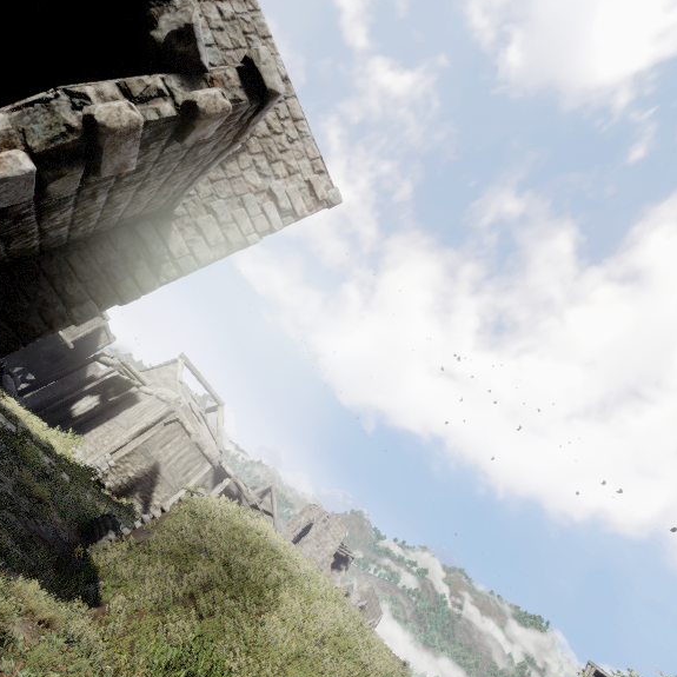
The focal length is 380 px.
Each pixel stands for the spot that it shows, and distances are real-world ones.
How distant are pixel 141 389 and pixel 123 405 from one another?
1.60 m

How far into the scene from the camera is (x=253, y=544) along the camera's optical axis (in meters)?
8.39

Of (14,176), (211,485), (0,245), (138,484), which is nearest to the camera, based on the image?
(14,176)

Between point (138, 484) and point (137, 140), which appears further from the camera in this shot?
point (138, 484)

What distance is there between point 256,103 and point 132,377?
26366 millimetres

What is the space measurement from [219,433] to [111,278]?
66.3 ft

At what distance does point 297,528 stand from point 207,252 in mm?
36933

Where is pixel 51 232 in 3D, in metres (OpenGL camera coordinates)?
(-4.13, 1.53, -5.39)

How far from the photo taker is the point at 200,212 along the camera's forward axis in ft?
27.2

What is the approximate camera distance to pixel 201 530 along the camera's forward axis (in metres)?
8.78

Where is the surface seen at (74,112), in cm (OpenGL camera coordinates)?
(-210, 180, -296)

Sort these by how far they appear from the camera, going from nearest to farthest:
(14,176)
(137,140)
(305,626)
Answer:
1. (14,176)
2. (137,140)
3. (305,626)

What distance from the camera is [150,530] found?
974 cm

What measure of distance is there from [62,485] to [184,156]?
40.7ft

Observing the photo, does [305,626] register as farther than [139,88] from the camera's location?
Yes

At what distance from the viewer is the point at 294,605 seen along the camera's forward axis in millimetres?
6627

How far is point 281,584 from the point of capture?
276 inches

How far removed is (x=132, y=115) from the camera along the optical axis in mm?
3004

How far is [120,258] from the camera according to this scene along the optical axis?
24.2 ft

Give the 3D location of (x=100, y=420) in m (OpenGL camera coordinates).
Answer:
(-13.97, -4.81, -22.21)

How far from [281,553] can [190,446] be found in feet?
54.1

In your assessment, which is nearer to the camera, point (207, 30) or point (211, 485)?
point (207, 30)

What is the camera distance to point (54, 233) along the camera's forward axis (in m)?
5.55
